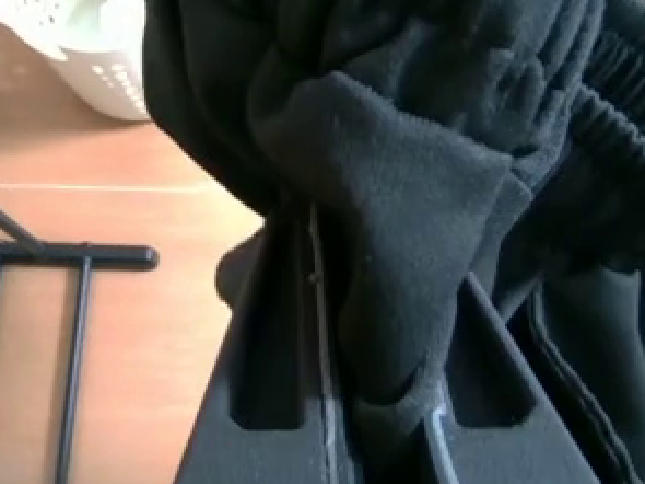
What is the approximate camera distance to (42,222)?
50.18 inches

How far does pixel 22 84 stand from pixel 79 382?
598mm

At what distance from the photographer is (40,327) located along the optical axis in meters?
1.217

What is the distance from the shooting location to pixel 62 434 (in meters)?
1.159

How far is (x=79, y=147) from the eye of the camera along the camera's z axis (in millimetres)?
1316

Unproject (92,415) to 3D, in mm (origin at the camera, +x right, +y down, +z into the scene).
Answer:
(-386, 290, 1171)

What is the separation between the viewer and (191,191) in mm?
1287

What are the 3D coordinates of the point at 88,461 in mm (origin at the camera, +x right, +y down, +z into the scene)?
(-387, 361, 1150)

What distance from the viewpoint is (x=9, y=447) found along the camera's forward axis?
115.8cm

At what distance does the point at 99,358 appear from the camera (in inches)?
47.20

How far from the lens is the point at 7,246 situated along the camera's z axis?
124.2 centimetres

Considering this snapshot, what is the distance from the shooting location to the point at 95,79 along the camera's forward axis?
3.725 feet

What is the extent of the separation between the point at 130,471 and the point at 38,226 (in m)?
0.470

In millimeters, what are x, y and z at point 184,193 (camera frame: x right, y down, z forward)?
(-252, -88, 1286)
